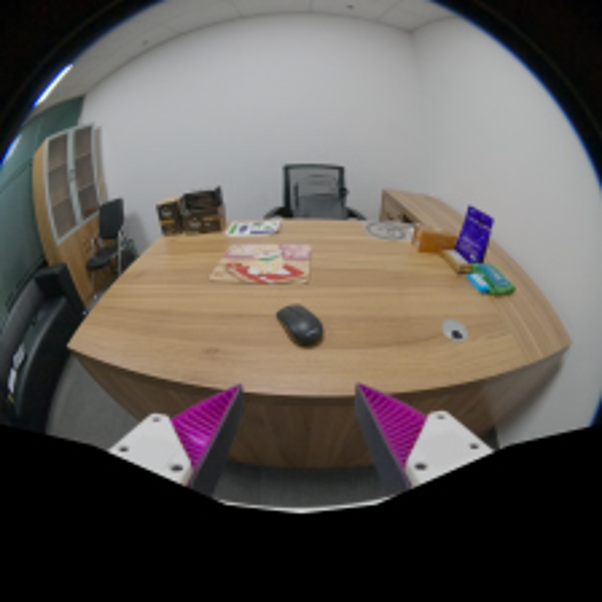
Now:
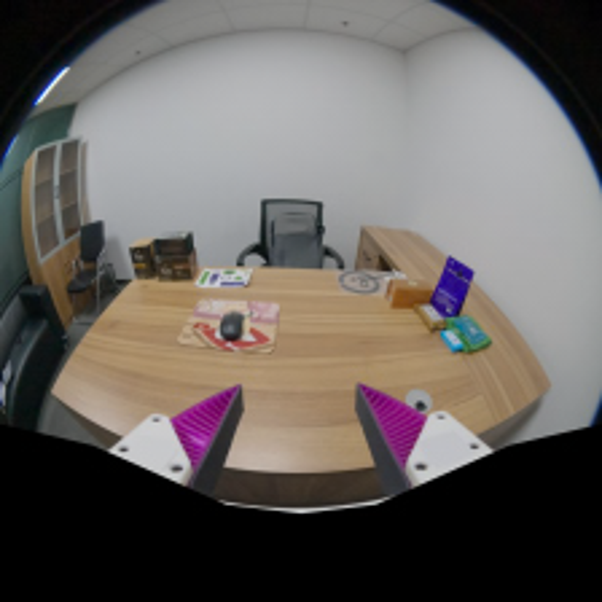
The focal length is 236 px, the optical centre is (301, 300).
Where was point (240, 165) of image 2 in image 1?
[259, 135]
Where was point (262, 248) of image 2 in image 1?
[286, 210]
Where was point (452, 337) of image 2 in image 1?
[479, 279]
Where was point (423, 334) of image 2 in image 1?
[450, 275]
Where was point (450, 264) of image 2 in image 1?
[471, 213]
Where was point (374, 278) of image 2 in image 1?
[400, 228]
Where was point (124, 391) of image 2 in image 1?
[151, 328]
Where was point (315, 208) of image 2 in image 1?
[337, 172]
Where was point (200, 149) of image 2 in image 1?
[218, 122]
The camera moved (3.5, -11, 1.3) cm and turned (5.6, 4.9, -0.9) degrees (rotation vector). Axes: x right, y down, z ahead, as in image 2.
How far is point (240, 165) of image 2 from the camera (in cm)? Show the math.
Same point in image 1: (259, 135)
Lens distortion: too large to triangulate
Estimated depth ~ 161.6 cm
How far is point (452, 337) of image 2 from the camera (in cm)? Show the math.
Same point in image 1: (479, 279)
Lens distortion: too large to triangulate
Estimated depth ~ 59.4 cm
